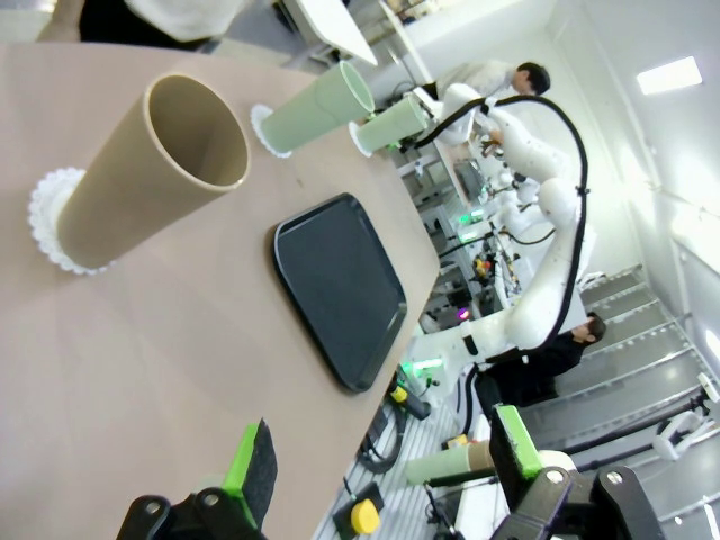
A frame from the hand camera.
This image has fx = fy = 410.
### What's the depth of the point at <695, 231> in this frame?
[1] 255.1 centimeters
[2] 526.2 centimeters
1

### Quick one: depth of the point at <417, 276>?
[1] 155.0 centimeters
[2] 96.8 centimeters
2

### Estimate the distance between the camera and the point at <66, 480>.
[1] 46.6 centimeters
[2] 13.7 centimeters
[3] 30.9 centimeters
[4] 20.6 centimeters
4

